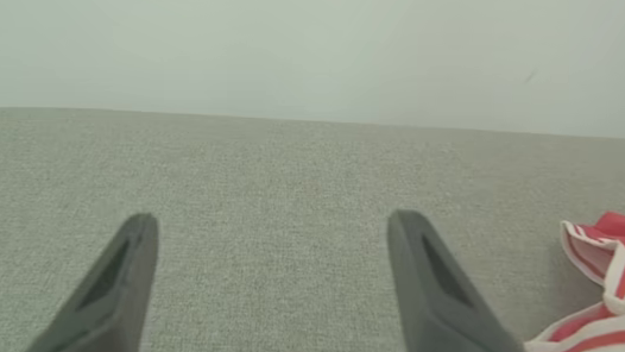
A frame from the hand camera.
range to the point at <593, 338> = 0.181 m
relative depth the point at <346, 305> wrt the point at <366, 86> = -0.362 m
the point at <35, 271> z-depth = 0.264 m
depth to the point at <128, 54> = 0.589 m
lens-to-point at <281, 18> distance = 0.585 m
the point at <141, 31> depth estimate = 0.581 m
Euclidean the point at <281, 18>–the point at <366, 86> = 0.114 m
